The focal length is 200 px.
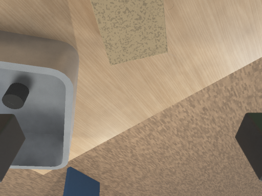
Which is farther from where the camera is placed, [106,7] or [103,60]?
[103,60]

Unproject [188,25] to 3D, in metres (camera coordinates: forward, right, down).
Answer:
(0.247, 0.073, -0.090)

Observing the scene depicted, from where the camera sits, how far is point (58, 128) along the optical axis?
0.333 m

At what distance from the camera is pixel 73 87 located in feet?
0.690

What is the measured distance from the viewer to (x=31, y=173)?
201.1 centimetres

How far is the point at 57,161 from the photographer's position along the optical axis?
0.990ft

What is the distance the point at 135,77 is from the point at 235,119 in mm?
1812

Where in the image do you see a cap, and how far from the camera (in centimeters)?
(15, 96), 25.2 centimeters

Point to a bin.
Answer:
(41, 97)

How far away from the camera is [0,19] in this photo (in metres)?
0.219

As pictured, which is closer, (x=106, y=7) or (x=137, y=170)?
(x=106, y=7)

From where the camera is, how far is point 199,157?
7.082 feet

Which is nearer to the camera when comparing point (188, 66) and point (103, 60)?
point (103, 60)

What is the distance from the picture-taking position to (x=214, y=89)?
1.555 metres

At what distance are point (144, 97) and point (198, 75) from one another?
3.48 inches

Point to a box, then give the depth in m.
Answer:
(131, 29), 0.176 m

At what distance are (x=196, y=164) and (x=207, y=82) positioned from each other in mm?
2171

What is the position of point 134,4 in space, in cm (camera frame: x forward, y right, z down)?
(16.3, 0.3, -7.7)

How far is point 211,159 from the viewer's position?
2.204 metres

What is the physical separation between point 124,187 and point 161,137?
969mm
